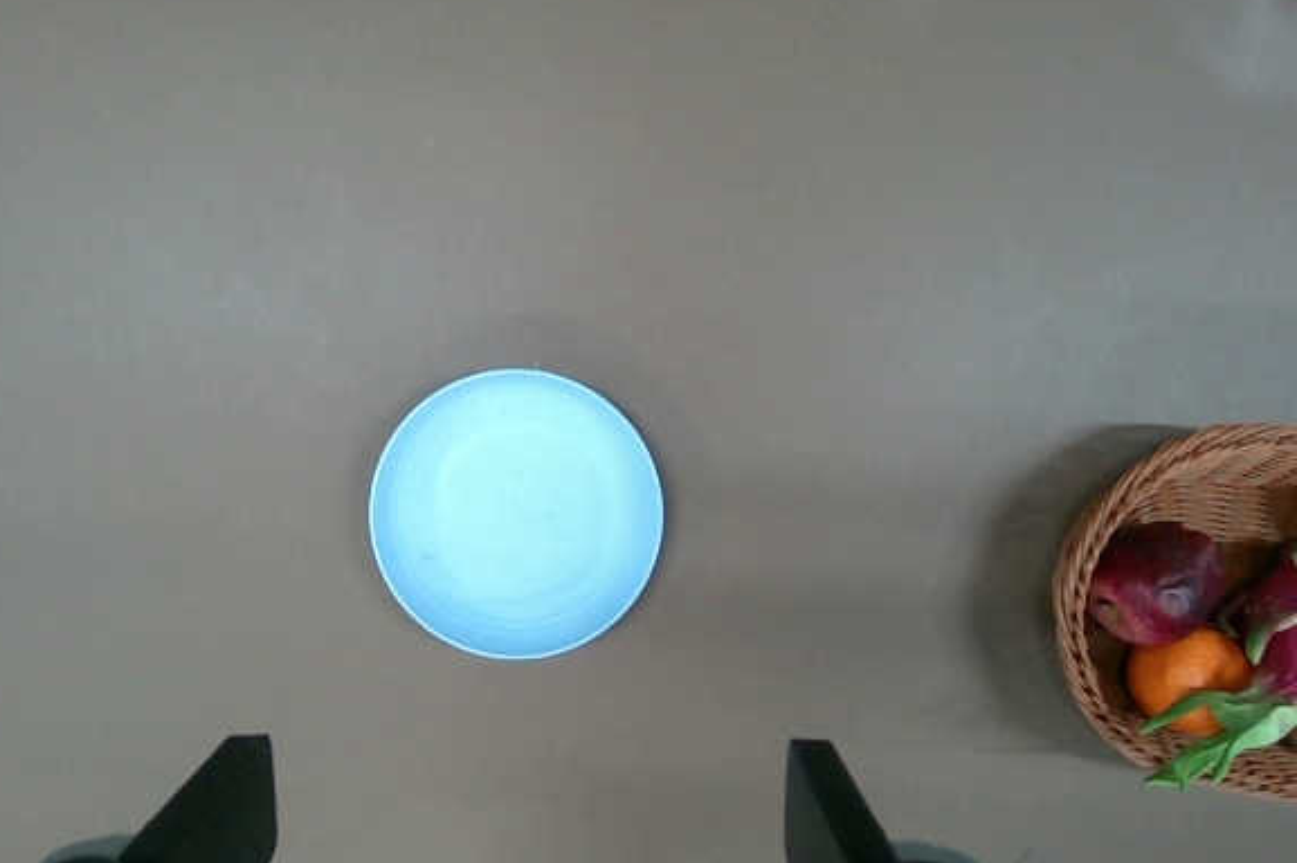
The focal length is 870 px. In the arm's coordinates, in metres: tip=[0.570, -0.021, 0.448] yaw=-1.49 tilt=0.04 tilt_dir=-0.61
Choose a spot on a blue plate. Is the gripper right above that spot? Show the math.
Blue plate: pixel (515, 511)
Spot straight below the gripper: (553, 517)
Gap right in the image: about -0.026 m
Gap up in the image: about 0.005 m
Image right, in the arm's axes = (cos(yaw), sin(yaw)) = (cos(-1.49), sin(-1.49)) = (0.081, -0.997)
Image up, in the arm's axes = (-sin(yaw), cos(yaw)) = (0.997, 0.081)
Move = gap right * image right + gap up * image up = -0.026 * (0.081, -0.997) + 0.005 * (0.997, 0.081) = (0.003, 0.026) m
New position = tip + move = (0.570, -0.021) + (0.003, 0.026) = (0.573, 0.005) m
Length of the move = sqrt(0.003^2 + 0.026^2) = 0.026 m
Lined up (within 0.02 m)? 0.026 >= 0.02, so no
